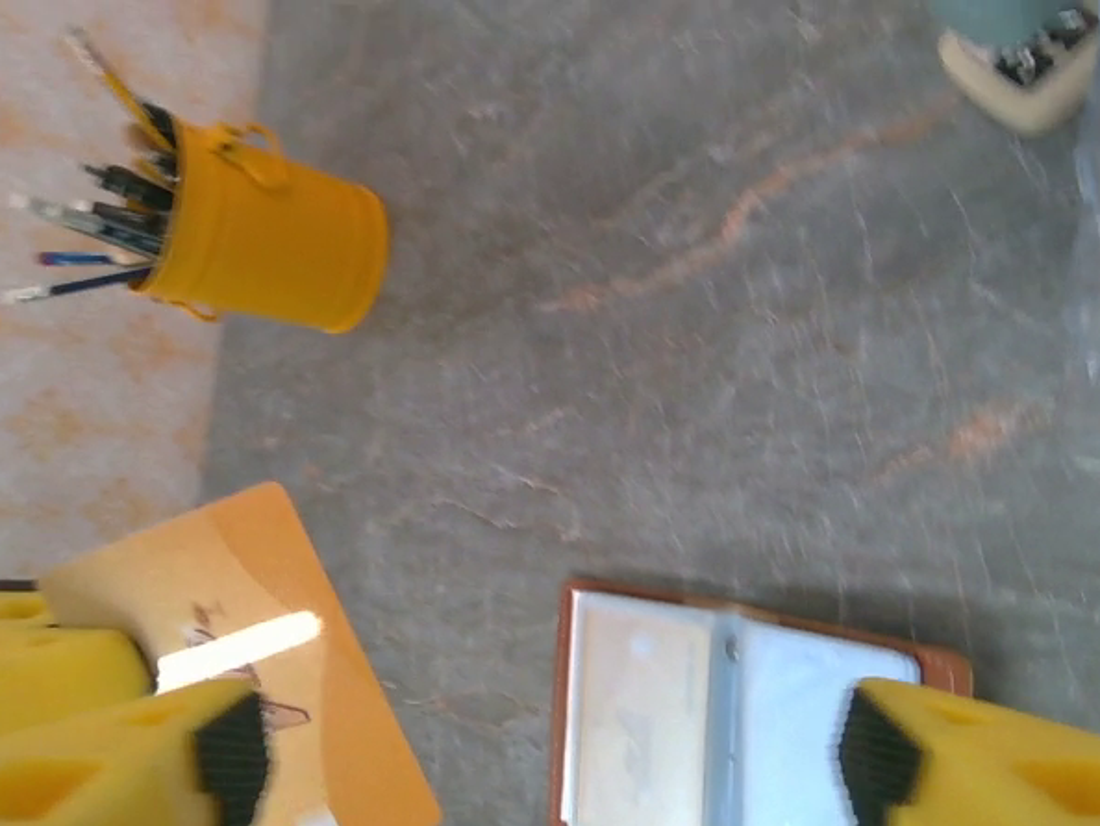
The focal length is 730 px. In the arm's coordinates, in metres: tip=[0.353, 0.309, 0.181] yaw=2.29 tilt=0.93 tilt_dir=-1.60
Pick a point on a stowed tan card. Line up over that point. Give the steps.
Stowed tan card: pixel (223, 582)
Where the gripper would land: (942, 609)
Gap right in the picture ≈ -0.084 m
Gap up in the picture ≈ 0.012 m
Picture right, in the arm's axes = (cos(yaw), sin(yaw)) = (cos(2.29), sin(2.29)) = (-0.659, 0.752)
Picture up, in the arm's axes = (-sin(yaw), cos(yaw)) = (-0.752, -0.659)
Move = gap right · picture right + gap up · picture up = -0.084 · (-0.659, 0.752) + 0.012 · (-0.752, -0.659) = (0.046, -0.071) m
Goal = tip + move = (0.353, 0.309) + (0.046, -0.071) = (0.399, 0.238) m
Length of the move = √(0.046² + (-0.071)²) = 0.085 m
Lined up before the move (within 0.02 m)? 0.085 ≥ 0.02, so no
